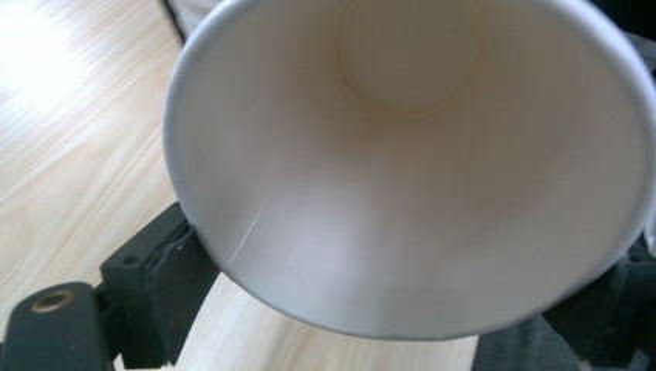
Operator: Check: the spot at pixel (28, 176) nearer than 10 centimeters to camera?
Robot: No.
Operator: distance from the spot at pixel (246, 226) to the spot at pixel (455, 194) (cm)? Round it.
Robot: 6 centimeters
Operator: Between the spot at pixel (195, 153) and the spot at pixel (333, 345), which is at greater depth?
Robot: The spot at pixel (333, 345) is the farther one.
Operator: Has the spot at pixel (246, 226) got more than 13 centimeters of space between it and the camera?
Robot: No.
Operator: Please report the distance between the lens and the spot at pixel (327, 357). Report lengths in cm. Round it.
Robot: It's about 17 centimeters away.
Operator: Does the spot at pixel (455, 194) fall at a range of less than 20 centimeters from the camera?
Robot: Yes.
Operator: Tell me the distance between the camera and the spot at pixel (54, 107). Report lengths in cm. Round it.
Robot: I'd estimate 22 centimeters.
